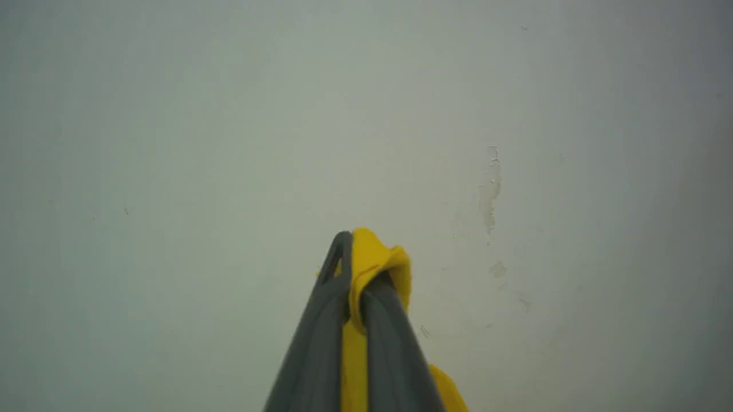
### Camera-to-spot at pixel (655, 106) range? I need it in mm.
307 millimeters

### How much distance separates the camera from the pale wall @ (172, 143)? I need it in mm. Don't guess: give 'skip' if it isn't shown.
280 millimeters

